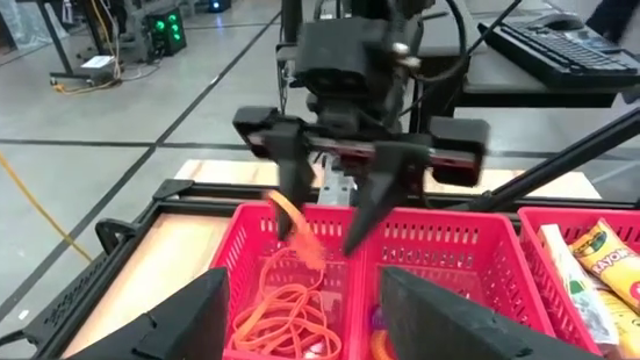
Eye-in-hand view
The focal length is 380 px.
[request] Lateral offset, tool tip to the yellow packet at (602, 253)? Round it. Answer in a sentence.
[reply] The lateral shift required before the jaws line up with the yellow packet at (602, 253) is 9 inches right.
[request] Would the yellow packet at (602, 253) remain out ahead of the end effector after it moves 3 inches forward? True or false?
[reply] True.
